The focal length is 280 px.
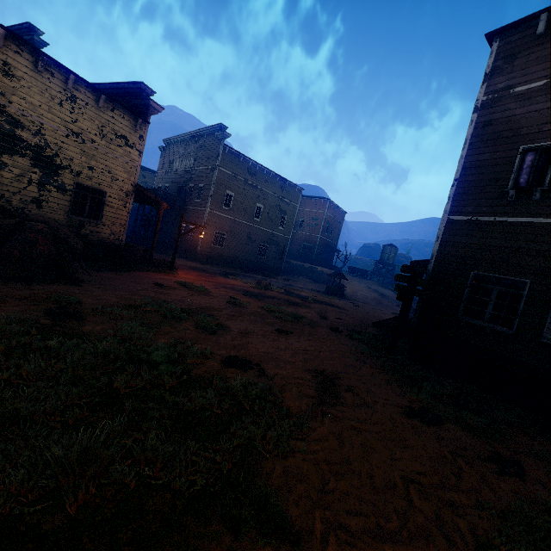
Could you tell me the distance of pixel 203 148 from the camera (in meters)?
27.5

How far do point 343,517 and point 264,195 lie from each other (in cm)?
2953

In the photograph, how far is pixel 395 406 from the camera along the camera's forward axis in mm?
5355

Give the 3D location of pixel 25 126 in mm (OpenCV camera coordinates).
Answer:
(-8738, -5219, 9625)

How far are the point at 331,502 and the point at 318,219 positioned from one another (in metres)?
45.1

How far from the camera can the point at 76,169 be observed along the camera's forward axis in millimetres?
11320

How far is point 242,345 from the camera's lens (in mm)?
6902

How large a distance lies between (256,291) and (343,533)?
14.4 metres

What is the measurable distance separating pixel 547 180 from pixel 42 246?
47.0 ft

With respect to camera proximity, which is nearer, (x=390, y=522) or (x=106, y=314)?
(x=390, y=522)

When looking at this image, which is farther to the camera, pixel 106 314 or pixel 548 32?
pixel 548 32

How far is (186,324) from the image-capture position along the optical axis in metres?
7.51

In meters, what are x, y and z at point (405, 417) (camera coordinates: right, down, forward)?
(2.35, 2.58, 5.00)

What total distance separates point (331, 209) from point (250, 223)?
21.6 m

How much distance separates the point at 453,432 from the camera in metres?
4.86

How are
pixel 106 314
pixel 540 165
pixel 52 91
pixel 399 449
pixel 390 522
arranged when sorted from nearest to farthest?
1. pixel 390 522
2. pixel 399 449
3. pixel 106 314
4. pixel 52 91
5. pixel 540 165

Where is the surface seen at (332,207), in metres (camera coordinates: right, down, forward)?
(9.73, -11.63, 46.81)

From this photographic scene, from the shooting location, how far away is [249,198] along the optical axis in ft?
94.0

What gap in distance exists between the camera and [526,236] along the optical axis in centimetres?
769

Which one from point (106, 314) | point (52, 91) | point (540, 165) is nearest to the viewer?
point (106, 314)

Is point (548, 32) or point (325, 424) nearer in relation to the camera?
point (325, 424)

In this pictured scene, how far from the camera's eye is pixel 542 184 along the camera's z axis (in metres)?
7.71

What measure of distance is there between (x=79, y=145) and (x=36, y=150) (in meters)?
1.56
